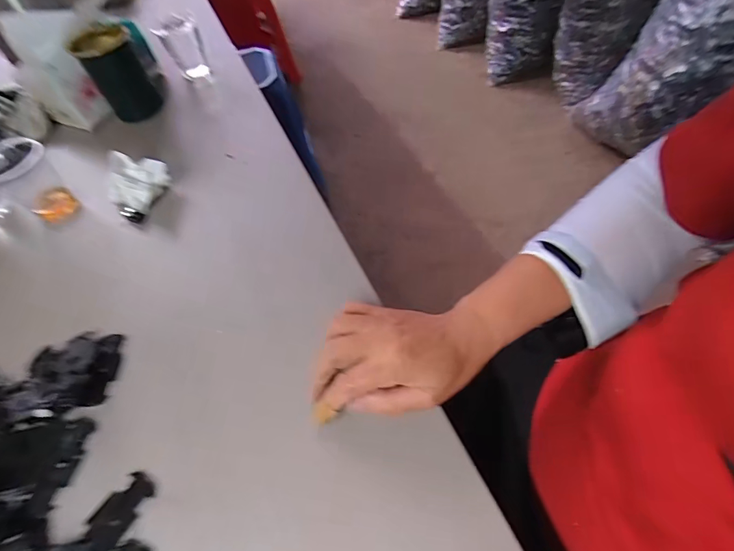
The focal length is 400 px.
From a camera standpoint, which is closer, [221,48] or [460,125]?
[221,48]

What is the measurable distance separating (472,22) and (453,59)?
0.158 meters

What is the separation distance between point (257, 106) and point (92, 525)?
1.714ft

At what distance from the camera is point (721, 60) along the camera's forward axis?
1.027 m

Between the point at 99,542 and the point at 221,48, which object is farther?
the point at 221,48

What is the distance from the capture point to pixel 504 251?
1243mm

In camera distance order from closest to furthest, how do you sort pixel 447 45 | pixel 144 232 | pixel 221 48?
pixel 144 232, pixel 221 48, pixel 447 45

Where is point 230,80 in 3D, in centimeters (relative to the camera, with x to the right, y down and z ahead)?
(-21.3, -30.5, 62.9)

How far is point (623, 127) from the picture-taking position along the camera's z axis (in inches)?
49.44

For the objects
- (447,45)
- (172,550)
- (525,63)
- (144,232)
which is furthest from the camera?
(447,45)

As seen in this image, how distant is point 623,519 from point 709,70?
4.221 feet

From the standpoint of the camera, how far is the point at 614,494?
26.2cm

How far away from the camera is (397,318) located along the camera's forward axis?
0.320m

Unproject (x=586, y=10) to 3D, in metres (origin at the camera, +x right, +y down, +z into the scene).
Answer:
(0.699, -0.846, 1.285)

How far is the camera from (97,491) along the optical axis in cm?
30.0

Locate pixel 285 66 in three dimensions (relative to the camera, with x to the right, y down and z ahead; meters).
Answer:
(-0.421, -1.079, 2.081)

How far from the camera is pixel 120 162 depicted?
0.463 m

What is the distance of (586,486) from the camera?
0.288 meters

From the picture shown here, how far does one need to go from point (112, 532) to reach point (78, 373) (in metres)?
0.130

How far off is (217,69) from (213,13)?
229mm

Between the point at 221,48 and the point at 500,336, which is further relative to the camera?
the point at 221,48

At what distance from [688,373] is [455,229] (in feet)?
3.734

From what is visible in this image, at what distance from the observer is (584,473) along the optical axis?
293mm
